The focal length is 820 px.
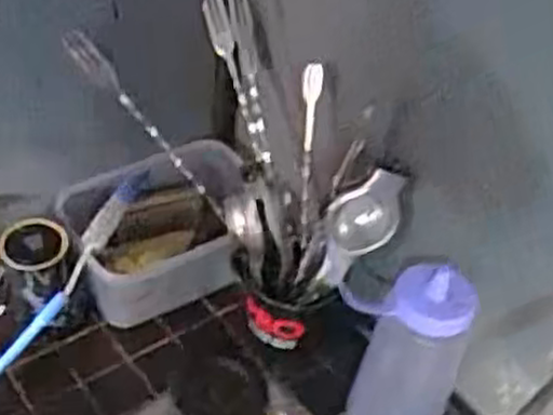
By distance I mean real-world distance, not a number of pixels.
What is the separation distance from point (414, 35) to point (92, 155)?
34.7 centimetres

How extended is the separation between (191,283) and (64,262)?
121 mm

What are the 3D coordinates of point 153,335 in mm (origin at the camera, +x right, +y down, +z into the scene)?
(-119, 124, 779)

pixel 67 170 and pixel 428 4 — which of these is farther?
pixel 428 4

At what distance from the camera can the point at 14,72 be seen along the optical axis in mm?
560

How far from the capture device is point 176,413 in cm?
72.7

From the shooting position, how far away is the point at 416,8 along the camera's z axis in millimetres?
821

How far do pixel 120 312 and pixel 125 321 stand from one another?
0.020 metres

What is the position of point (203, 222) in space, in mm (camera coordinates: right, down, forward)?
(-74, 15, 822)

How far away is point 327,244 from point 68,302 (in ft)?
0.799

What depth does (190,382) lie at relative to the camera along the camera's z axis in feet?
2.496

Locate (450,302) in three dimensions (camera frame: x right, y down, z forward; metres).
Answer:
(0.119, 0.067, 0.600)

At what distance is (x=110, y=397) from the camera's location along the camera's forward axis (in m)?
0.726

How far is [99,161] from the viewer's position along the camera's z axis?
74.0 centimetres

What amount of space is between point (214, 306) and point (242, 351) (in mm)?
70

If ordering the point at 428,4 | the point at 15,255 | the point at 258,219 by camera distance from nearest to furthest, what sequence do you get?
the point at 258,219
the point at 15,255
the point at 428,4

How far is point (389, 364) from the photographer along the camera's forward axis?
66.8cm

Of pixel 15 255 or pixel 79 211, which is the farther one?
pixel 79 211

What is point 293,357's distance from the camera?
749mm

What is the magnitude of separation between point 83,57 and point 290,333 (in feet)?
0.982

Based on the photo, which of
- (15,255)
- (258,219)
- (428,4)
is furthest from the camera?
(428,4)

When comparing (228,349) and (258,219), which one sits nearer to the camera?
(258,219)

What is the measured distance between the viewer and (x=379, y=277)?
0.769m
